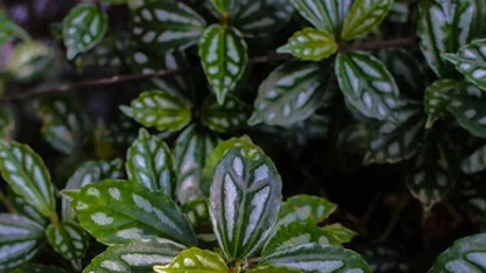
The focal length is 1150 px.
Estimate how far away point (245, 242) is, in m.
0.55
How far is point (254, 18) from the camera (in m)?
0.68
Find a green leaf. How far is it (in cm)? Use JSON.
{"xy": [129, 213], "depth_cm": 55.7}
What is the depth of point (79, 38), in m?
0.71
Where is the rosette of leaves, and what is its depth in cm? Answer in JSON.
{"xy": [227, 270], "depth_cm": 54.1}
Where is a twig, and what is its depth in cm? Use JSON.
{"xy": [183, 71], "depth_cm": 72.1}
